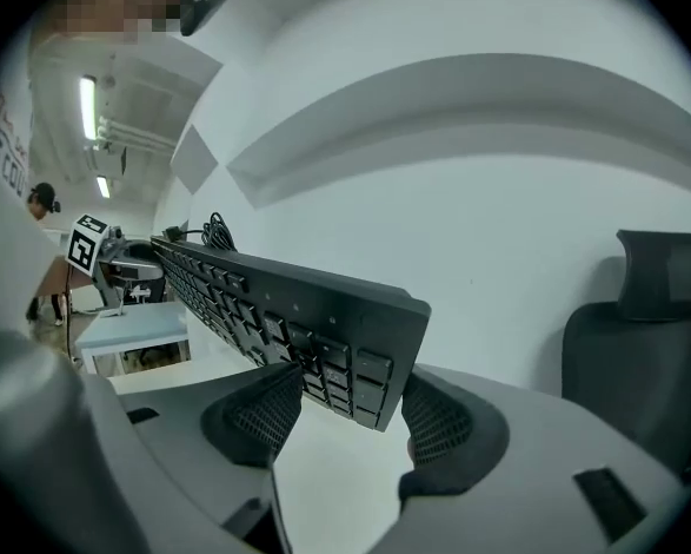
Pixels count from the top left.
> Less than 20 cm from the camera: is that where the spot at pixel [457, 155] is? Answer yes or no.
No.
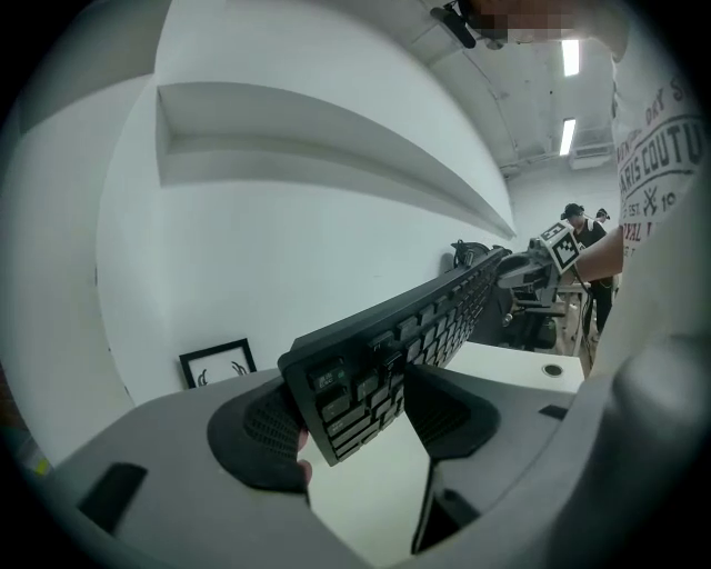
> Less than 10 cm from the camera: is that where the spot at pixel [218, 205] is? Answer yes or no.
No.
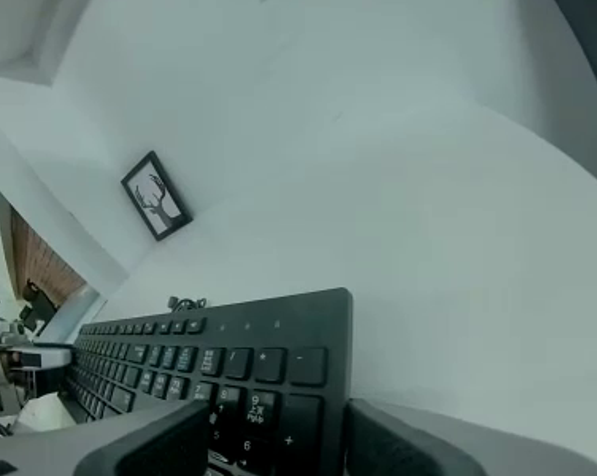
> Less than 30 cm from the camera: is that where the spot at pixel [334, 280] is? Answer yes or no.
Yes.
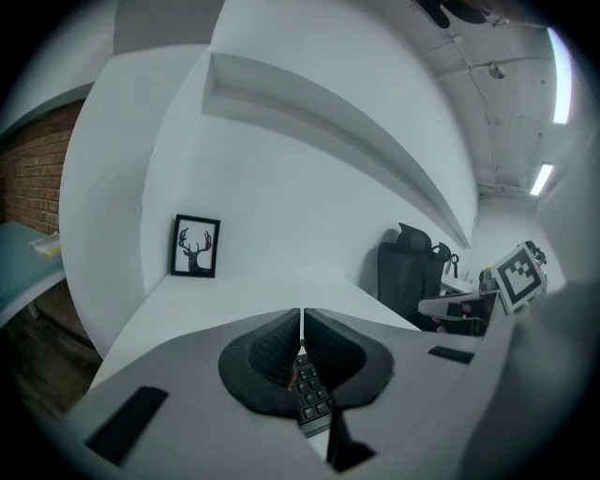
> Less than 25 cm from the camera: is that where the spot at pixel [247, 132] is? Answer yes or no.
No.
